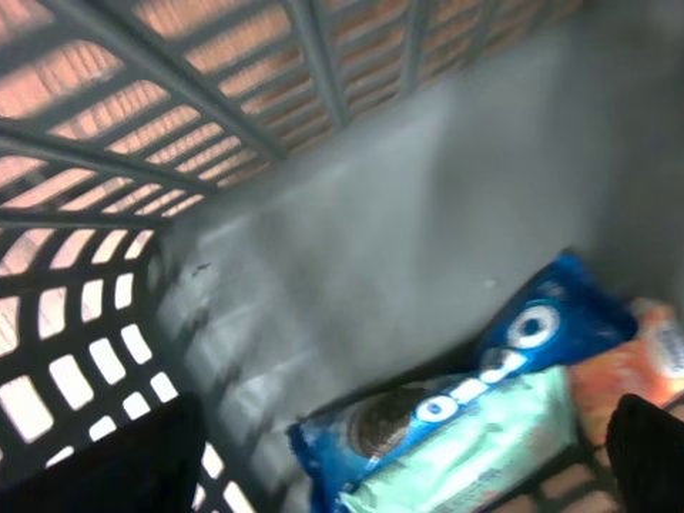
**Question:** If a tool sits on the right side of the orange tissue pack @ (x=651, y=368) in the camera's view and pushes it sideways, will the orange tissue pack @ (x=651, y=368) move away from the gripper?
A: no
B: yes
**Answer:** A

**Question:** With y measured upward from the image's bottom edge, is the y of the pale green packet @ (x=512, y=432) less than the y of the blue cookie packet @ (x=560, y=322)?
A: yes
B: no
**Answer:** A

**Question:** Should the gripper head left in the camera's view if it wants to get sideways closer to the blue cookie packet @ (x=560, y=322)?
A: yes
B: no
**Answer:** B

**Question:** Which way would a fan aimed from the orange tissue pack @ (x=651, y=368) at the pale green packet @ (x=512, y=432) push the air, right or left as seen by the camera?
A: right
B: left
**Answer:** B

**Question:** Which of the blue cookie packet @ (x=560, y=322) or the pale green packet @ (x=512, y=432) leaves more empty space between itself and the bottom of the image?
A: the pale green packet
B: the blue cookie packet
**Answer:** B

